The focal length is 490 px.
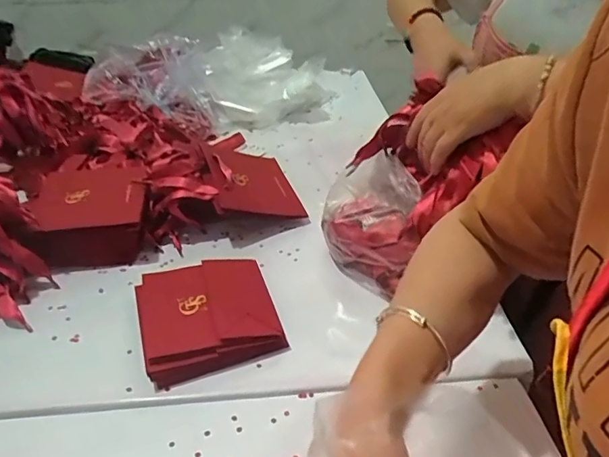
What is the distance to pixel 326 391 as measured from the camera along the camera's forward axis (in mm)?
492

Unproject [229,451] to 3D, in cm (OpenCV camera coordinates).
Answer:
(-6.7, 20.0, 44.2)

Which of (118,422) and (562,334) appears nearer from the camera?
(562,334)

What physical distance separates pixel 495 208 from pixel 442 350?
0.10m

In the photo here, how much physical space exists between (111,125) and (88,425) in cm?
56.7

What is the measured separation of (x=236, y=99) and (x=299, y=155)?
22.3 cm

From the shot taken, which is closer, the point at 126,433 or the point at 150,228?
the point at 126,433

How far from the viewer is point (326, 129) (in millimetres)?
1023

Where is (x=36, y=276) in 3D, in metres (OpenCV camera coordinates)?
(-0.330, 0.059, 0.608)

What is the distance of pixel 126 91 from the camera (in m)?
0.95

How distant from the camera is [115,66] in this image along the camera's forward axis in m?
0.98

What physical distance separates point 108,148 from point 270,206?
311mm

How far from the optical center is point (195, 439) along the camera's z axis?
453 mm

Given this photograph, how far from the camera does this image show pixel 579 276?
226 mm

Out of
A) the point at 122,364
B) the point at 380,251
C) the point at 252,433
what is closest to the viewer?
the point at 252,433

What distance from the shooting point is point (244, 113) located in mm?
1012

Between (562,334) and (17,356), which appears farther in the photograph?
(17,356)

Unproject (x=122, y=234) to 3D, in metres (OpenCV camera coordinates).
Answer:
(-0.236, 0.008, 0.641)

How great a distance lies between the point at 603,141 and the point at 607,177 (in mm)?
16

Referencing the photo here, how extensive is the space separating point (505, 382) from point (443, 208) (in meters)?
0.19

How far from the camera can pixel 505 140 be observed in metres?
0.48

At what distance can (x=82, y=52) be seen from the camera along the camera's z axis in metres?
2.51

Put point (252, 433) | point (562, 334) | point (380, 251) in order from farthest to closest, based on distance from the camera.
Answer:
1. point (380, 251)
2. point (252, 433)
3. point (562, 334)
